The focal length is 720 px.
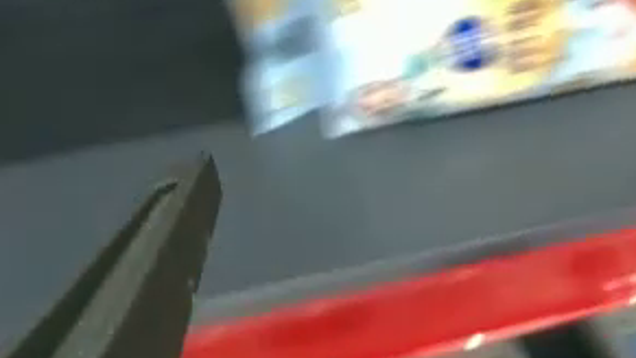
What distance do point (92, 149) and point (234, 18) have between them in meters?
0.155

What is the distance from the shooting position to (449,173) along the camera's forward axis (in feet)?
1.191

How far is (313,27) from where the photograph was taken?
369 millimetres

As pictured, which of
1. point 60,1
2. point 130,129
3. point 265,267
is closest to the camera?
point 265,267

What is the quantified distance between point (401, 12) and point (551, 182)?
0.369 ft

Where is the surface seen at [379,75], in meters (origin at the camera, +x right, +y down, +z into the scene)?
(0.033, -0.053, 0.375)

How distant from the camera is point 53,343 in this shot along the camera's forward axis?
0.315 feet

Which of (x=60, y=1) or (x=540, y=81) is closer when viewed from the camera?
(x=540, y=81)

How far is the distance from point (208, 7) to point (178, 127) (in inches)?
5.84

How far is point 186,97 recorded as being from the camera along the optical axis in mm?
458

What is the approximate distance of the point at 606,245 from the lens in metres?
0.305

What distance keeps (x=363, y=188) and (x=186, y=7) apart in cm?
25.6

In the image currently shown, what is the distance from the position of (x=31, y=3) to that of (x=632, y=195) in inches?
17.05

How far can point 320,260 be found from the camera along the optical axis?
330 millimetres

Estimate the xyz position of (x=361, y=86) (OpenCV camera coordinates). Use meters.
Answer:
(0.024, -0.048, 0.378)

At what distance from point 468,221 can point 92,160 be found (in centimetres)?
21.3

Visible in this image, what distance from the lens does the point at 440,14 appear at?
14.05 inches

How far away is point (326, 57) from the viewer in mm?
374

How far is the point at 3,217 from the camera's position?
393 mm

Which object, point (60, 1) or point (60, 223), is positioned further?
point (60, 1)

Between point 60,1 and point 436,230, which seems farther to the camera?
point 60,1

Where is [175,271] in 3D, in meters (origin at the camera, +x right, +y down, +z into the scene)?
(-0.022, 0.015, 0.119)

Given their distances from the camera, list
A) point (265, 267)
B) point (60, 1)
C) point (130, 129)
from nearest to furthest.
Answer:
point (265, 267)
point (130, 129)
point (60, 1)
